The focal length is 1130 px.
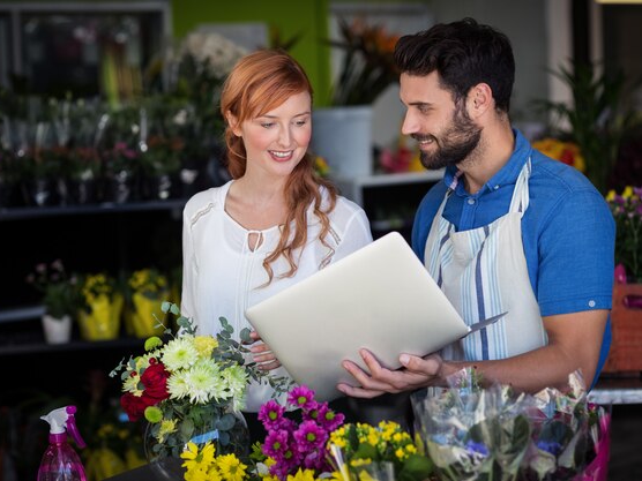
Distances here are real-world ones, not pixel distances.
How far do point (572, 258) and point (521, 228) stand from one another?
0.49 feet

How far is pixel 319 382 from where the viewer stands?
89.7 inches

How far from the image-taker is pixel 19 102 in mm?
4631

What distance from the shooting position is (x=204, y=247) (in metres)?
2.67

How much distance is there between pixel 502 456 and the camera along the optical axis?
162cm

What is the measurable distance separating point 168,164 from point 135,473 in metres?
2.58

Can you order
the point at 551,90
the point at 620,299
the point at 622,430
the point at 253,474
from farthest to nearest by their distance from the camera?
the point at 551,90 → the point at 622,430 → the point at 620,299 → the point at 253,474

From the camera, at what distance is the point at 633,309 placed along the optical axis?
3.07 metres

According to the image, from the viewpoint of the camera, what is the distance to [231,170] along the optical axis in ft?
9.42

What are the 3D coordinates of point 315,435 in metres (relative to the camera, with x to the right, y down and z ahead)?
(-0.01, 0.31, 1.80)

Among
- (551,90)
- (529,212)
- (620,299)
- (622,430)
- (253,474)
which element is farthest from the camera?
(551,90)

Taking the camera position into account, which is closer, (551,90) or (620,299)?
(620,299)

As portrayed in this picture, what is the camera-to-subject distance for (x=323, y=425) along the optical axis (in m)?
1.85

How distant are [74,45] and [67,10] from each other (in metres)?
0.32

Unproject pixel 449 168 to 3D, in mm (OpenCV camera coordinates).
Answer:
(295, -164, 2594)

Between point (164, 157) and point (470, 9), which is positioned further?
point (470, 9)

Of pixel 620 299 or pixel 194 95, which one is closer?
pixel 620 299

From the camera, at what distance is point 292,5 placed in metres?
9.56

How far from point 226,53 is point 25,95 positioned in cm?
94

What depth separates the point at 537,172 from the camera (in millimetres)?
2388

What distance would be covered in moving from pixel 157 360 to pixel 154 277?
2537mm

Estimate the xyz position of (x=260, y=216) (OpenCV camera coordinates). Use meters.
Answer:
(-0.14, -0.06, 2.71)

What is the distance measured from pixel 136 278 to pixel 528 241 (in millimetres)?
2550
